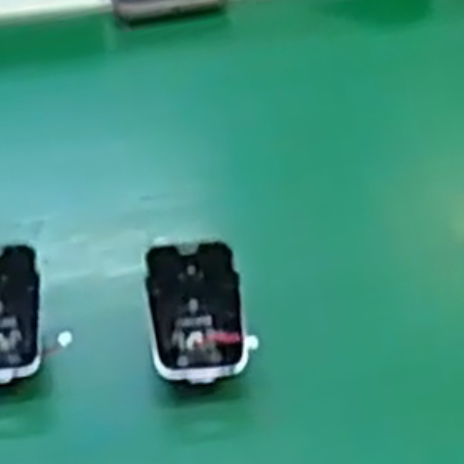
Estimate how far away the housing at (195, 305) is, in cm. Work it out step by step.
Opposite edges: (204, 240), (204, 387)
Physical size ≈ 6.9 cm
Size in pixels = 387 - 240 = 147 px
Focal length ≈ 1170 px
Depth = focal length · physical size / size in pixels = 1170 · 6.9 / 147 = 54.9 cm
